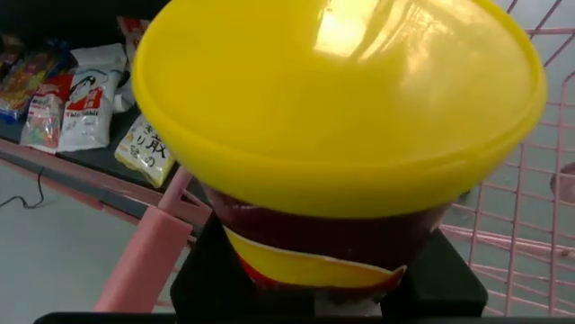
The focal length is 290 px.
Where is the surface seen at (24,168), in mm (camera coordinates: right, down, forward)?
(-1190, 21, 1342)

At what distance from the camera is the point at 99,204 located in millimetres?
1127

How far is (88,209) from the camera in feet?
3.814

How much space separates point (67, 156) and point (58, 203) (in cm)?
85.7

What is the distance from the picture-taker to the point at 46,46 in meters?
0.752

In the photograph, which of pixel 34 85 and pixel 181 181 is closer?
pixel 181 181

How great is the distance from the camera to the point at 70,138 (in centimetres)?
57.5

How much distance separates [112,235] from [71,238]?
0.203m

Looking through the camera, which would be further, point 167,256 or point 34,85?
point 34,85

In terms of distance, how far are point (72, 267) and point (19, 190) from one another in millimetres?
602

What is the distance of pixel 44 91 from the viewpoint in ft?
2.104

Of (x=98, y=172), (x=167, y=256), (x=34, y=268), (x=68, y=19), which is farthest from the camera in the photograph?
(x=34, y=268)

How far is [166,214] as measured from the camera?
165 millimetres

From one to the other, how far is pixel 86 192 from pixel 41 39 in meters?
0.583

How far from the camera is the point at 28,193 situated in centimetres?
134.1

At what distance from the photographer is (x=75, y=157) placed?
1.887 feet

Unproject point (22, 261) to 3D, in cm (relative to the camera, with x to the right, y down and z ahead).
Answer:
(-104.3, 38.5, 117.3)

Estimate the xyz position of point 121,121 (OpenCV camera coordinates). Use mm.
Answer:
(-320, -83, 574)

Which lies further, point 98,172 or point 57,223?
point 57,223

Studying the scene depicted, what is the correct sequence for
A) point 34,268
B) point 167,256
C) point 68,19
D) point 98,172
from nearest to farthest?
point 167,256 → point 98,172 → point 68,19 → point 34,268

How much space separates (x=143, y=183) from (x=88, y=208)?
2.906 ft

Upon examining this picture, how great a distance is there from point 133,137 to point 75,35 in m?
0.448

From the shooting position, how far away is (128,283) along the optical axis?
0.496 feet
